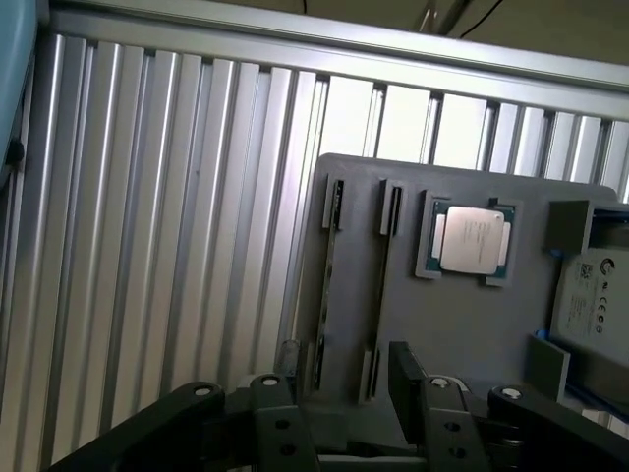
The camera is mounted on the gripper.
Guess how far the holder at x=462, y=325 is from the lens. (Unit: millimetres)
265
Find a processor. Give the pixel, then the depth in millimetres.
x=472, y=239, 248 millimetres
